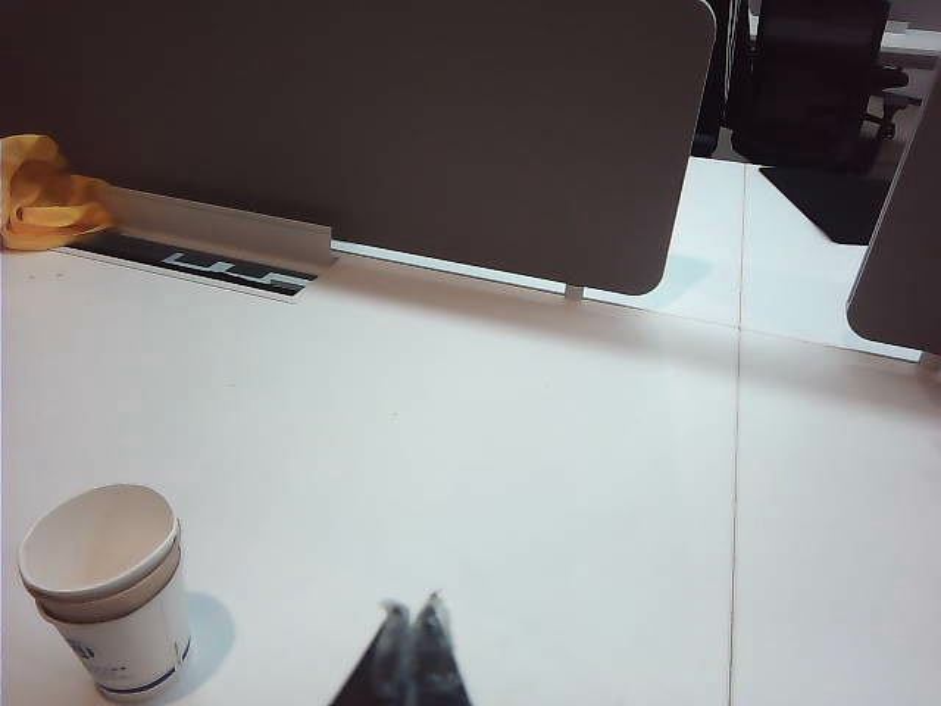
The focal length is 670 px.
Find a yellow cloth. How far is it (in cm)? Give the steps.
Pixel: (50, 206)
Endpoints: (56, 144), (56, 246)
Span in pixels = 246 - 144 = 102 px
Real span ≈ 14.5 cm
Depth = focal length * real span / span in pixels = 670 * 14.5 / 102 = 95.2 cm
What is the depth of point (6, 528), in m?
0.491
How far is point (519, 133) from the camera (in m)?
0.747
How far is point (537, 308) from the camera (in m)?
0.816
